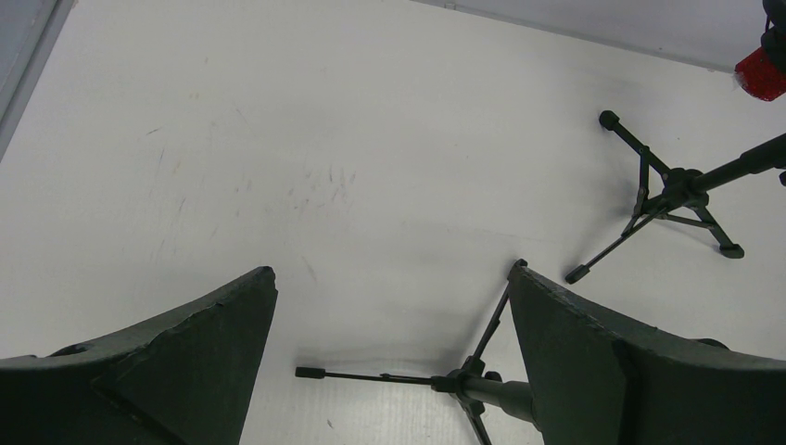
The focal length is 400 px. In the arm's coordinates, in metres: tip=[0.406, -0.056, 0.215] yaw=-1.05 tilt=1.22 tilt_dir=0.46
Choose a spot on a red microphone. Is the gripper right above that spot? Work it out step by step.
Red microphone: pixel (760, 71)
Going straight down, the gripper lands at: (355, 326)
Gap right in the picture ≈ 0.280 m
Gap up in the picture ≈ 0.174 m
Picture right, in the arm's axes = (cos(yaw), sin(yaw)) = (cos(-1.05), sin(-1.05)) = (0.498, -0.867)
Picture up, in the arm's axes = (-sin(yaw), cos(yaw)) = (0.867, 0.498)
Move = gap right × picture right + gap up × picture up = 0.280 × (0.498, -0.867) + 0.174 × (0.867, 0.498) = (0.290, -0.156) m
Target = tip + move = (0.406, -0.056) + (0.290, -0.156) = (0.696, -0.212) m
Distance to move = √(0.290² + (-0.156)²) = 0.329 m
Lined up (within 0.02 m)? 0.329 ≥ 0.02, so no
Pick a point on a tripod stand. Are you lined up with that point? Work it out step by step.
Tripod stand: pixel (689, 184)
Going straight down, the gripper lands at: (355, 326)
Gap right in the picture ≈ 0.271 m
Gap up in the picture ≈ 0.113 m
Picture right, in the arm's axes = (cos(yaw), sin(yaw)) = (cos(-1.05), sin(-1.05)) = (0.498, -0.867)
Picture up, in the arm's axes = (-sin(yaw), cos(yaw)) = (0.867, 0.498)
Move = gap right × picture right + gap up × picture up = 0.271 × (0.498, -0.867) + 0.113 × (0.867, 0.498) = (0.233, -0.179) m
Target = tip + move = (0.406, -0.056) + (0.233, -0.179) = (0.639, -0.235) m
Distance to move = √(0.233² + (-0.179)²) = 0.294 m
Lined up (within 0.02 m)? 0.294 ≥ 0.02, so no
